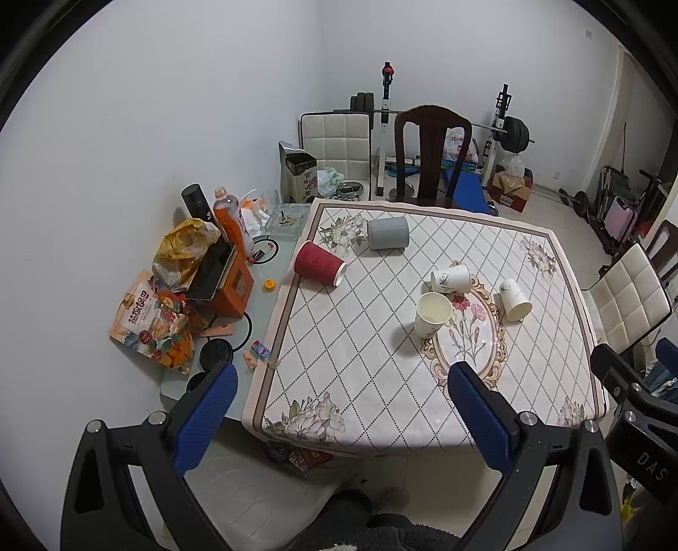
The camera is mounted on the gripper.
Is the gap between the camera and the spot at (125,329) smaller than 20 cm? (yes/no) No
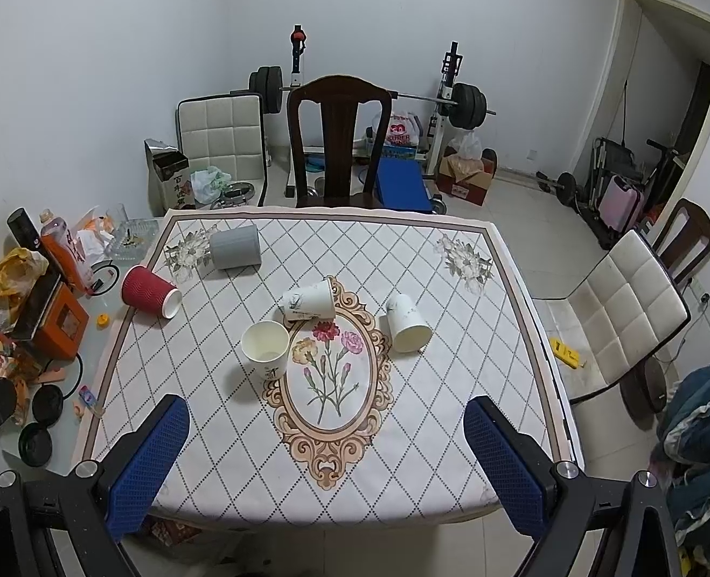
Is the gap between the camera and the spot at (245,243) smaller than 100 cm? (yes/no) Yes
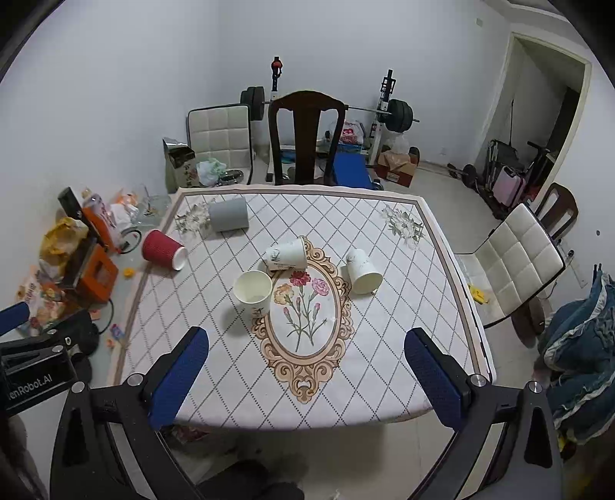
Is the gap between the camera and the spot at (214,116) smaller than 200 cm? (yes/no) Yes
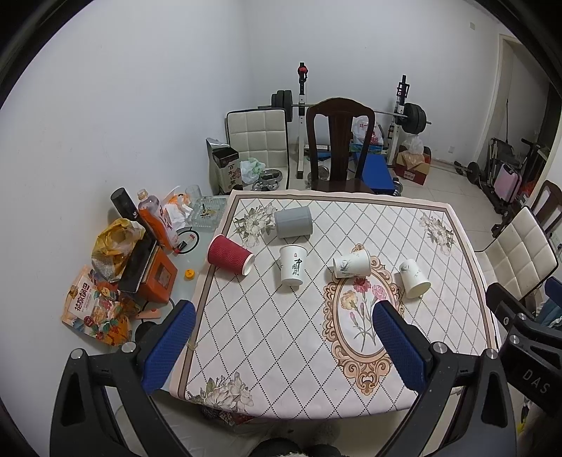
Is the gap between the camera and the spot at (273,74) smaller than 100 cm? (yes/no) No
